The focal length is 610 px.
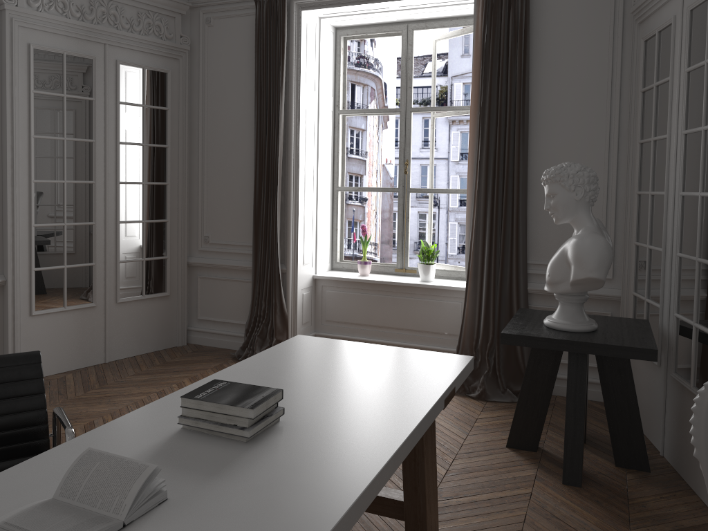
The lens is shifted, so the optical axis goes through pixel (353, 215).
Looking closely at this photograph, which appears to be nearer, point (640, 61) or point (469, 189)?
point (640, 61)

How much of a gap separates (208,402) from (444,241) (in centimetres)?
681

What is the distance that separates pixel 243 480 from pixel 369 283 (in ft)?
12.8

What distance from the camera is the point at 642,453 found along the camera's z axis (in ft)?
10.8

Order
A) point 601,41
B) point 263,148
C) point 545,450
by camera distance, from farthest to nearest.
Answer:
point 263,148, point 601,41, point 545,450

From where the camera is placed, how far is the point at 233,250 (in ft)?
18.3

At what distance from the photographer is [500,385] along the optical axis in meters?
4.44

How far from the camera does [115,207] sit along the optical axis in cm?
511

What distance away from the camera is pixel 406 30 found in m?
5.56

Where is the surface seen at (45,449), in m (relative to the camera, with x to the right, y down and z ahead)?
(-1.05, 0.79, 2.07)

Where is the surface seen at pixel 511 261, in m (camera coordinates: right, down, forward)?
(1.17, 0.34, 4.53)

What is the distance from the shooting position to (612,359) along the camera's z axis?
3.34 meters

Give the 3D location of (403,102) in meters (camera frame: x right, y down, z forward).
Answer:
(0.45, -1.04, 5.59)

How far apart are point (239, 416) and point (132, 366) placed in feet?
11.8

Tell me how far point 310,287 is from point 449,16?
2.72 metres

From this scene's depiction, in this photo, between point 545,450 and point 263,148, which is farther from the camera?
point 263,148

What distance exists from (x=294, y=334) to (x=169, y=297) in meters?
1.22

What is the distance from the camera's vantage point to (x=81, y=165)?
192 inches

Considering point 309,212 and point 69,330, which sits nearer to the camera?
point 69,330

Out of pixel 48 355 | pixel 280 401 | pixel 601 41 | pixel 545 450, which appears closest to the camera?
pixel 280 401

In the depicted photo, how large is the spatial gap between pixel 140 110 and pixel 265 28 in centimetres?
129

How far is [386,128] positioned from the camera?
8582 mm

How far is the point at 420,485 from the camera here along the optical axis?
241 cm
